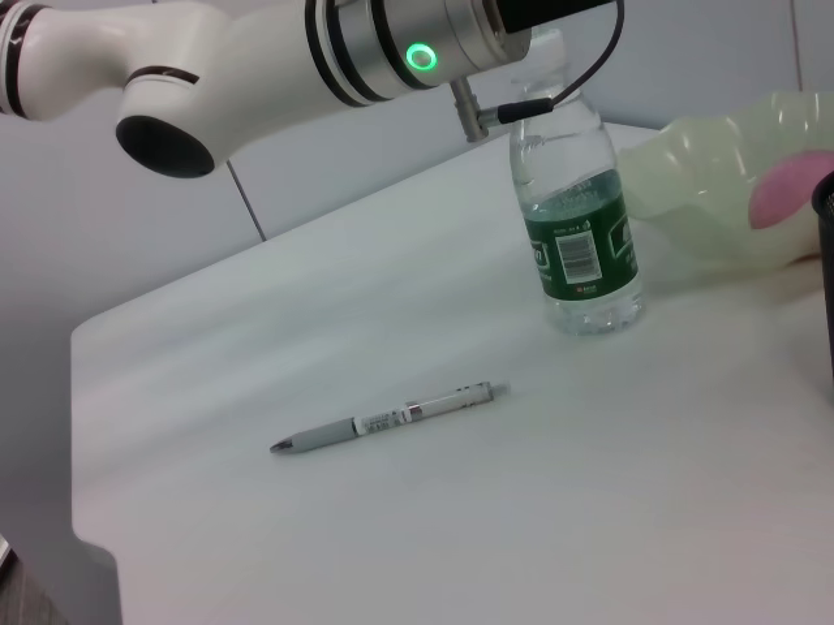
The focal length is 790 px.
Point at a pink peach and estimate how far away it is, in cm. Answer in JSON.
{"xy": [798, 182], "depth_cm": 47.3}
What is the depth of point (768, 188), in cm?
48.6
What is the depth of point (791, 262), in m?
0.494
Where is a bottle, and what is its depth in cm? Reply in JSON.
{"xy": [574, 222], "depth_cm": 45.0}
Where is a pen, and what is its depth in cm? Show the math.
Location: (385, 419)
Endpoints: (270, 451), (507, 385)
Apparent size = √((507 - 270)² + (451 - 385)²) = 246 px
Physical size ≈ 14.9 cm
Depth = focal length × physical size / apparent size = 790 × 14.9 / 246 = 47.8 cm
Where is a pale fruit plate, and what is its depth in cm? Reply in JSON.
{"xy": [710, 176], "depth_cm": 60.2}
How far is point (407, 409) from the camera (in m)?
0.465
